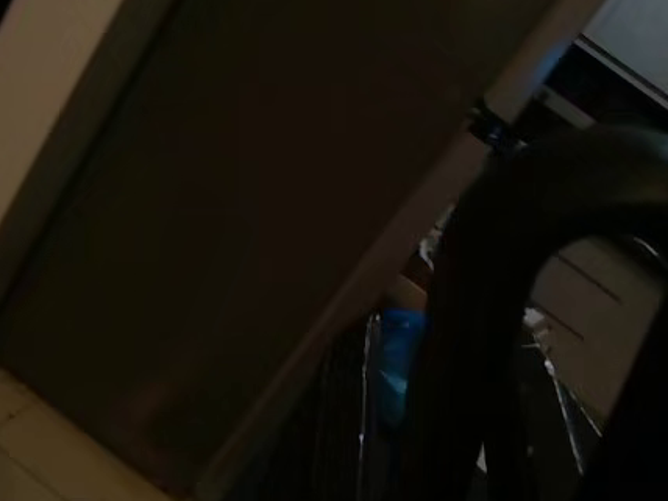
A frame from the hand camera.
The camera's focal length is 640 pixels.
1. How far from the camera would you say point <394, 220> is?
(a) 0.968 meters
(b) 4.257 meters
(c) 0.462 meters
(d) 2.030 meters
a
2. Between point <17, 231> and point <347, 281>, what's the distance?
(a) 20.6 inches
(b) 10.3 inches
a
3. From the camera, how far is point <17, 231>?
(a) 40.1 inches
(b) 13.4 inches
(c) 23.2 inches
a
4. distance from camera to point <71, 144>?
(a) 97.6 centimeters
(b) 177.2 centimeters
a
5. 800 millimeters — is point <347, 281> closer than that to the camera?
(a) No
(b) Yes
a
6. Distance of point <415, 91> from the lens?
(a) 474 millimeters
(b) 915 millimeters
b
